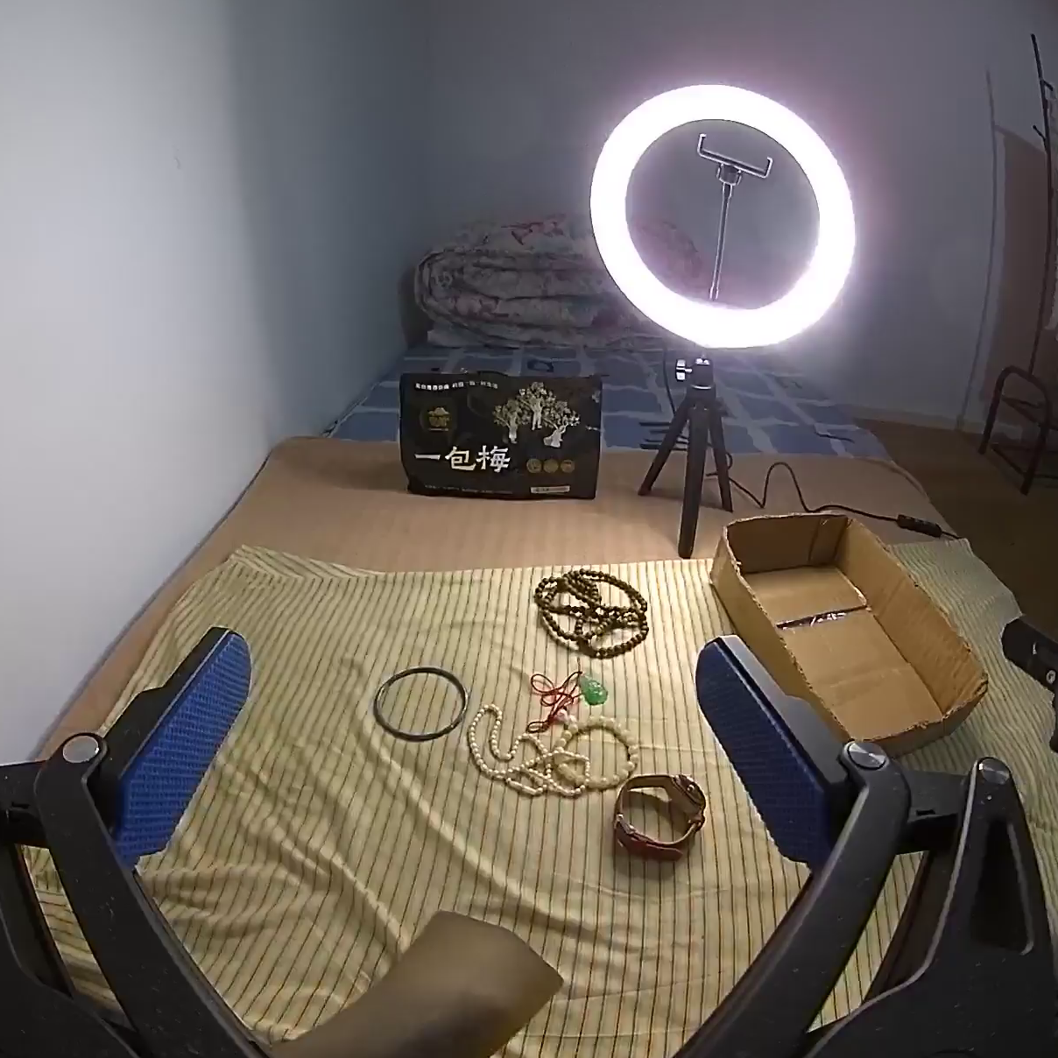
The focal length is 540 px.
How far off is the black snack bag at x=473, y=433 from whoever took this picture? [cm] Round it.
~63 centimetres

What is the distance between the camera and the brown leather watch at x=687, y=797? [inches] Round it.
~11 inches

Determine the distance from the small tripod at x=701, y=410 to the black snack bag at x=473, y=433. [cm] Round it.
~26 centimetres

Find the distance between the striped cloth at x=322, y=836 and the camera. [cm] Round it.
~29 centimetres

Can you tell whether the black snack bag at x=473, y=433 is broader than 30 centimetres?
no

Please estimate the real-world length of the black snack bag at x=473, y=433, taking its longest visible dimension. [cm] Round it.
~23 centimetres

